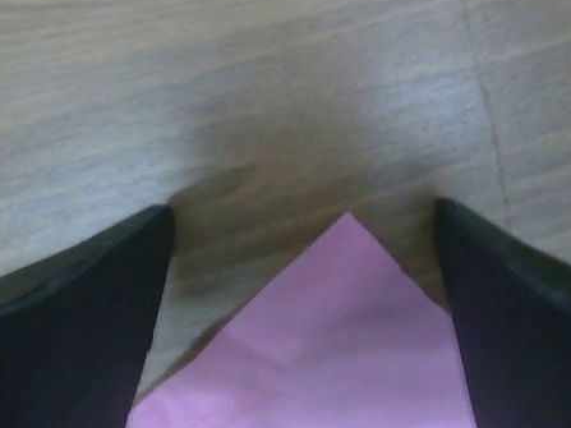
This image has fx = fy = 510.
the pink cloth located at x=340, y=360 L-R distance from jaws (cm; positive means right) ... +1
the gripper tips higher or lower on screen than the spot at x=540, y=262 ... higher
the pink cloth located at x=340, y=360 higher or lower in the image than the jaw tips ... lower
